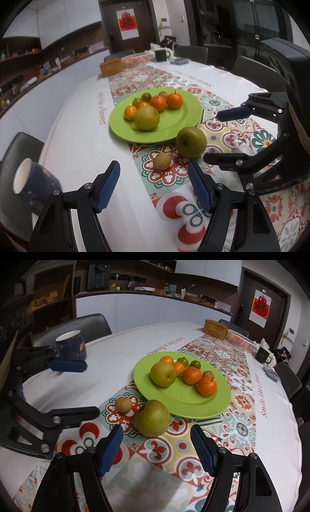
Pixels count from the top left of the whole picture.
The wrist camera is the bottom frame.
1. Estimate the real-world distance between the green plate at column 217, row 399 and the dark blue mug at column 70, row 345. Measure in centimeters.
about 35.7cm
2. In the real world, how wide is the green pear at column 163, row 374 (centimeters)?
about 5.0cm
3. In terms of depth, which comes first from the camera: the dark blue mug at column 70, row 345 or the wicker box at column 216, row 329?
the dark blue mug
